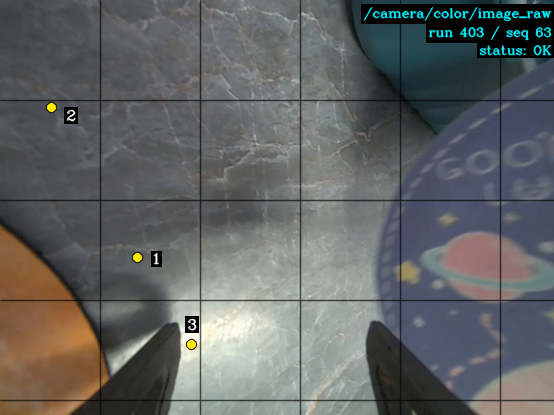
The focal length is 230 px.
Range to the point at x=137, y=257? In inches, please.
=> 3.6 inches
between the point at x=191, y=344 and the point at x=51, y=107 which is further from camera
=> The point at x=191, y=344
